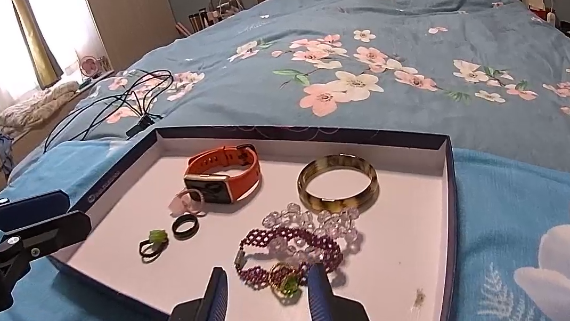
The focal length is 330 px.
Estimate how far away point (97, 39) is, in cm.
207.0
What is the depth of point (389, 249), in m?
0.196
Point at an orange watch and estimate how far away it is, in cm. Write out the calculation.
Location: (218, 189)
Edges: (184, 180), (260, 171)
Size in the image = sqrt((260 - 184)^2 + (180 - 171)^2) = 77 px
Physical size ≈ 6.3 cm
Depth = focal length * physical size / size in the image = 330 * 6.3 / 77 = 27.0 cm
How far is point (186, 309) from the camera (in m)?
0.092
